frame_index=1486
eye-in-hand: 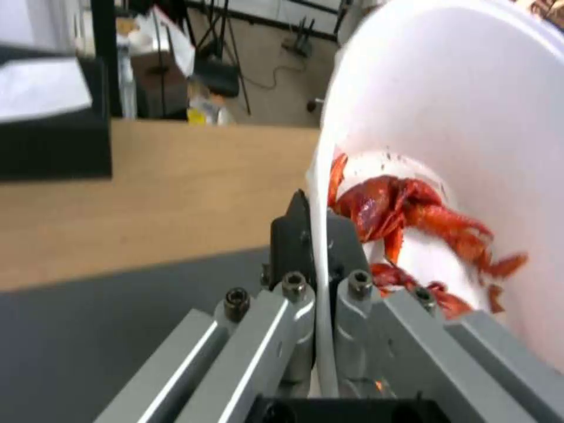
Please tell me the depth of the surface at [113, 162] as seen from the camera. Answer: approximately 0.479m
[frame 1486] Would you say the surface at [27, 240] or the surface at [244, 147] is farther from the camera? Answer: the surface at [244, 147]
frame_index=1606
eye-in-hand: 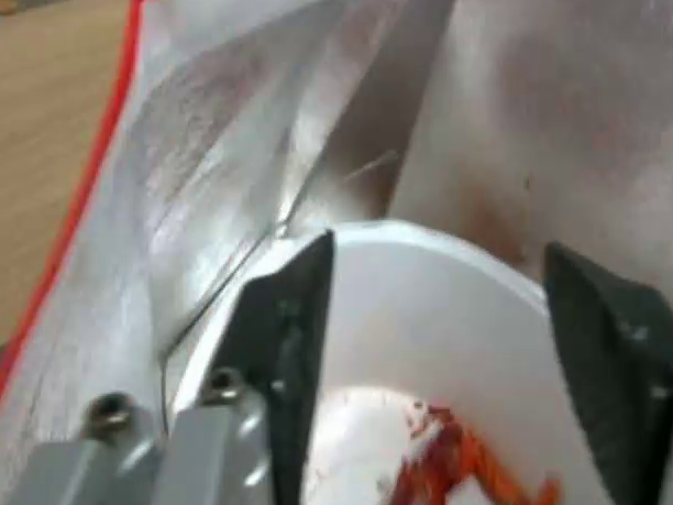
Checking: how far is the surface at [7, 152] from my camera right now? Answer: approximately 0.452m
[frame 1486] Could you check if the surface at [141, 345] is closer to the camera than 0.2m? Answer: no
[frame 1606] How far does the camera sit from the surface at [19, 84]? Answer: approximately 0.489m
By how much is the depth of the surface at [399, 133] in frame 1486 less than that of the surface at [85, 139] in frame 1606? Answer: 0.243m
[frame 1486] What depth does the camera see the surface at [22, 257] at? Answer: approximately 0.362m
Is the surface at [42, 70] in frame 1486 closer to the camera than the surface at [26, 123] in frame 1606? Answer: yes
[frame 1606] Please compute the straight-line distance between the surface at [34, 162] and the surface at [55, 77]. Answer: approximately 0.078m
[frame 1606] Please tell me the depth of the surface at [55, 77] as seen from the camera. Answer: approximately 0.498m
